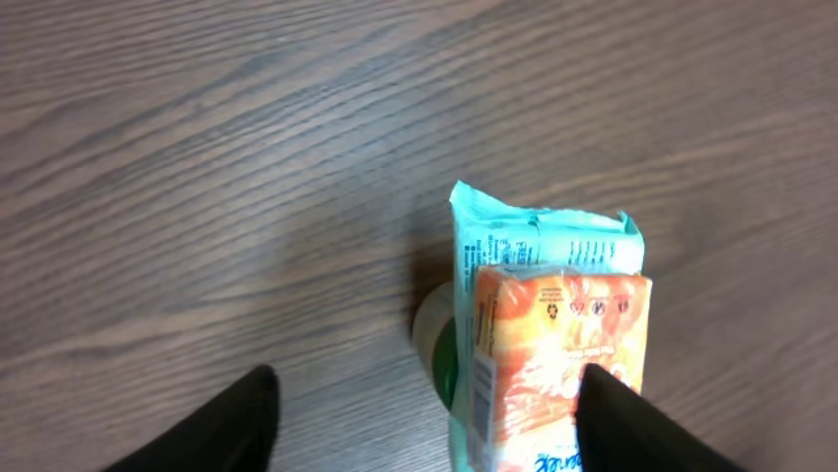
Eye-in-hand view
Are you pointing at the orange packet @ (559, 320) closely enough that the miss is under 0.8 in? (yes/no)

No.

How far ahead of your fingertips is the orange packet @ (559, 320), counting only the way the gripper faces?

About 0.036 m.

